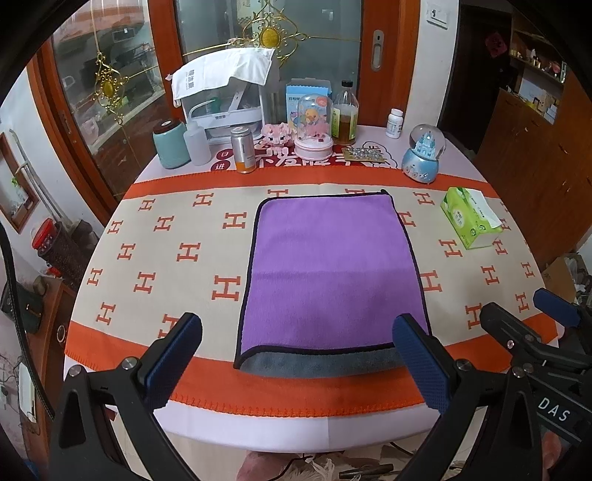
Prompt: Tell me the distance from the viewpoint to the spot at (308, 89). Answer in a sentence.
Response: The camera sees the spot at (308, 89) at a depth of 51.3 cm.

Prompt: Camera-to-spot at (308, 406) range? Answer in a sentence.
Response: In this image, the depth of the spot at (308, 406) is roughly 25.0 cm.

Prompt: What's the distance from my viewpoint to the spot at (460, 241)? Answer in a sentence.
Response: Judging by eye, the spot at (460, 241) is 40.0 cm from the camera.

